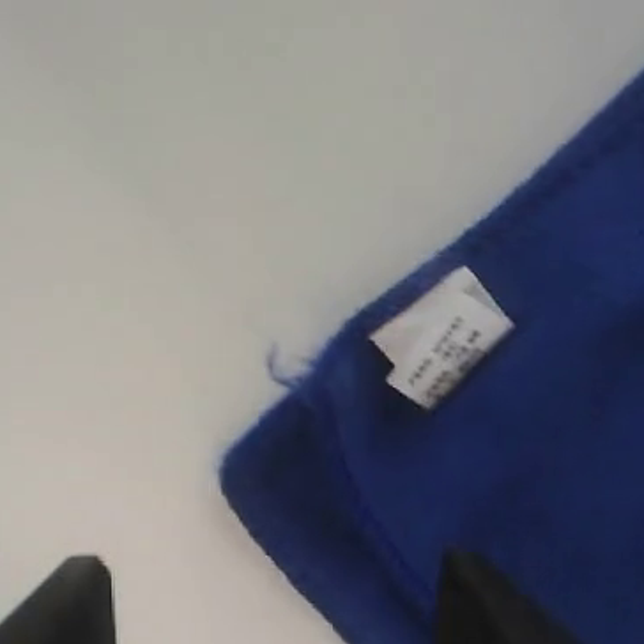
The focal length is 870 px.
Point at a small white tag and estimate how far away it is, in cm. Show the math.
Location: (443, 338)
Edge pixels: (387, 382), (493, 299)
Size in the image = √((493 - 387)² + (382 - 299)²) = 135 px
Actual size ≈ 3.0 cm
Distance from the camera = focal length · actual size / size in the image = 870 · 3.0 / 135 = 19.3 cm
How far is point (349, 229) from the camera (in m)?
0.20
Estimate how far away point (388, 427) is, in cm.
20.0
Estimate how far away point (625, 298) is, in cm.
19.1
